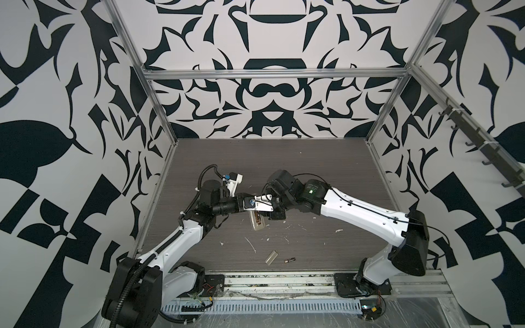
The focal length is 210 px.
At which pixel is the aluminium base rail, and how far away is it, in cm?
(254, 284), 76.5 cm
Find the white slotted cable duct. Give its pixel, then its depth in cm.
(187, 305), 73.8 cm
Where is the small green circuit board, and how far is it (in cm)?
(370, 309), 71.4 cm
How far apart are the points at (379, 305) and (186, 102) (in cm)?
119.2
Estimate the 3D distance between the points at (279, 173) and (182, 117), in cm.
81.6
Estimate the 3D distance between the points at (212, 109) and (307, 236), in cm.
78.8
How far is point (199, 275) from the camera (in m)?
0.660
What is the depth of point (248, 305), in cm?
72.1
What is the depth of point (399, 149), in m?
1.021
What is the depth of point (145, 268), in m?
0.438
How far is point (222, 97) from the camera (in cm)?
105.8
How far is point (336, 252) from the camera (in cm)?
83.3
